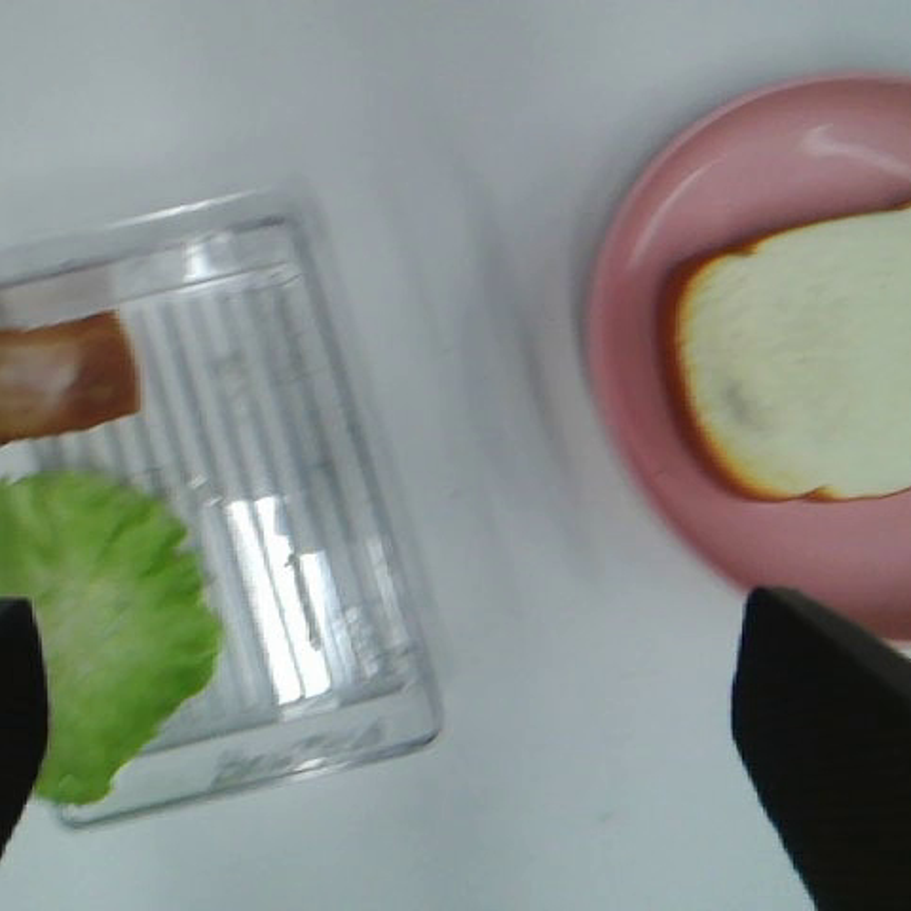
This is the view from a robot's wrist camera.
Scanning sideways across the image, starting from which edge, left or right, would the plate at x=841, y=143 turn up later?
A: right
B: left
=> B
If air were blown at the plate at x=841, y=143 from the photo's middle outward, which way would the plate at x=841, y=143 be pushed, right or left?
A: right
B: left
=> A
